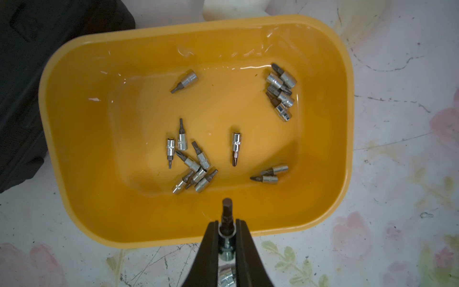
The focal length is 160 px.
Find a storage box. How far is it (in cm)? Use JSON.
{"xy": [99, 199], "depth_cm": 15.9}
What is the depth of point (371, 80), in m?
0.189
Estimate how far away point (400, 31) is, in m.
0.182
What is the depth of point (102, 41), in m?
0.118
